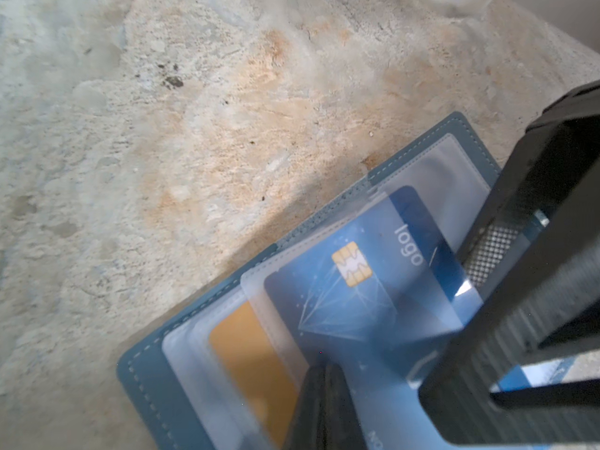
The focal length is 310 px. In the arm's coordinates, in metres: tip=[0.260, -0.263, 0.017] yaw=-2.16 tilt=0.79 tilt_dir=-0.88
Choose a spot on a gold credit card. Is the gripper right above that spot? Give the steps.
Gold credit card: at (240, 343)
Spot straight below the gripper: (306, 373)
Error right in the picture ≈ -0.023 m
Error up in the picture ≈ 0.011 m
Picture right, in the arm's axes = (cos(yaw), sin(yaw)) = (cos(-2.16), sin(-2.16)) = (-0.556, -0.831)
Picture up, in the arm's axes = (-sin(yaw), cos(yaw)) = (0.831, -0.556)
Move = error right * picture right + error up * picture up = -0.023 * (-0.556, -0.831) + 0.011 * (0.831, -0.556) = (0.022, 0.013) m
New position = tip + move = (0.260, -0.263) + (0.022, 0.013) = (0.282, -0.250) m
Distance to move = sqrt(0.022^2 + 0.013^2) = 0.026 m
Lined up (within 0.02 m)? 0.026 >= 0.02, so no
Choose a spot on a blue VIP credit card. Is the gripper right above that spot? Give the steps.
Blue VIP credit card: at (374, 298)
Spot straight below the gripper: (306, 373)
Error right in the picture ≈ 0.016 m
Error up in the picture ≈ 0.023 m
Picture right, in the arm's axes = (cos(yaw), sin(yaw)) = (cos(-2.16), sin(-2.16)) = (-0.556, -0.831)
Picture up, in the arm's axes = (-sin(yaw), cos(yaw)) = (0.831, -0.556)
Move = error right * picture right + error up * picture up = 0.016 * (-0.556, -0.831) + 0.023 * (0.831, -0.556) = (0.010, -0.026) m
New position = tip + move = (0.260, -0.263) + (0.010, -0.026) = (0.270, -0.289) m
Distance to move = sqrt(0.010^2 + (-0.026)^2) = 0.028 m
Lined up (within 0.02 m)? 0.028 >= 0.02, so no
